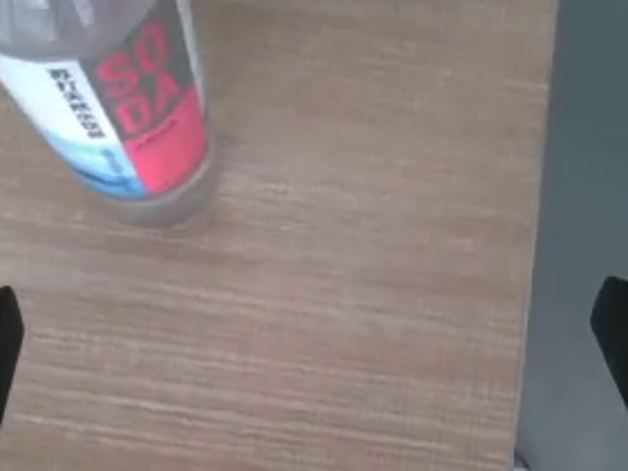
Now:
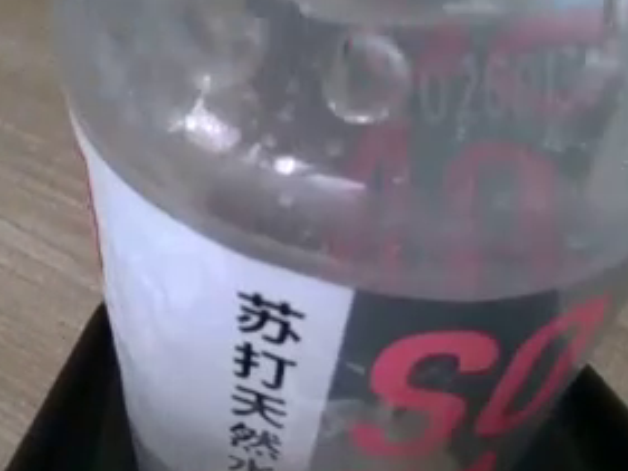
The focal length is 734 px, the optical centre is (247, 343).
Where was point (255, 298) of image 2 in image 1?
moved
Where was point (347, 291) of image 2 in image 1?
moved
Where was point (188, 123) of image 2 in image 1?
moved
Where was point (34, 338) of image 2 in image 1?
out of view
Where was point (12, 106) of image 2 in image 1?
out of view
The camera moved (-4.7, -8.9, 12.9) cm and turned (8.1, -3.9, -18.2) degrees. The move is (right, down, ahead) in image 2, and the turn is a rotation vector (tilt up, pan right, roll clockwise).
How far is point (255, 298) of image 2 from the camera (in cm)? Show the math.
Same point in image 1: it moved, so can't triangulate
Depth ≈ 6.0 cm
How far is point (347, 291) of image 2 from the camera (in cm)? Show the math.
Same point in image 1: it moved, so can't triangulate
Depth ≈ 5.6 cm
